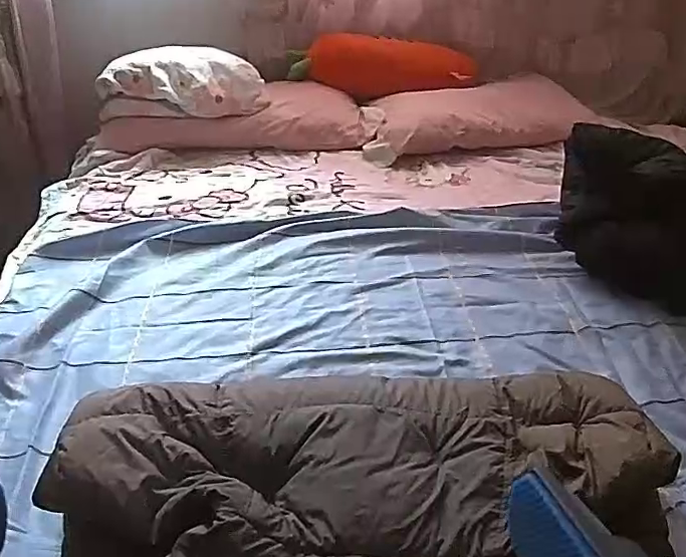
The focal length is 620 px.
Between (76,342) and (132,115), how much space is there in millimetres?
865

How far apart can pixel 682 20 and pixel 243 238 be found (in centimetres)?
172.9

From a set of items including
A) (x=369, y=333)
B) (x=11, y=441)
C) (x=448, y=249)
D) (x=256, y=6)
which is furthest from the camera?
(x=256, y=6)

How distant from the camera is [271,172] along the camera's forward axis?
4.507 feet

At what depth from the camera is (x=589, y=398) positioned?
1.967 ft

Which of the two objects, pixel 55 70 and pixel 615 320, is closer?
pixel 615 320

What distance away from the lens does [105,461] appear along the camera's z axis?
0.487m

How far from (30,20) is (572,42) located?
1673mm

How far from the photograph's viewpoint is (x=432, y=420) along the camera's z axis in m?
0.555

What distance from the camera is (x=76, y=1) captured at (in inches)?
63.32

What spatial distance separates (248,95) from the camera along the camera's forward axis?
59.41 inches

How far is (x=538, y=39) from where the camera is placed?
5.904ft

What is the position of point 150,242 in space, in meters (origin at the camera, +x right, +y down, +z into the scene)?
(-0.339, -0.066, 1.054)

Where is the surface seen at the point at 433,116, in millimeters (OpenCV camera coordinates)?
(232, -402, 1501)

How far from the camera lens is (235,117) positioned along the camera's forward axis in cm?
149.7

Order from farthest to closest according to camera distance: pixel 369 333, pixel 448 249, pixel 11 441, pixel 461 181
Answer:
pixel 461 181 → pixel 448 249 → pixel 369 333 → pixel 11 441

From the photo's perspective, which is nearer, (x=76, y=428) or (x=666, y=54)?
(x=76, y=428)

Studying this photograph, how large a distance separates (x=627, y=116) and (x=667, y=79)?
0.222 m

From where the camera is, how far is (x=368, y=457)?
49.6 centimetres

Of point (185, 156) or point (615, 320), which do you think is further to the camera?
point (185, 156)

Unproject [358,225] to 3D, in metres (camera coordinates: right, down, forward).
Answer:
(0.028, -0.097, 1.131)

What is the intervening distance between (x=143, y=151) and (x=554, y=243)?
995 mm

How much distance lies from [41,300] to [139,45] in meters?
1.104
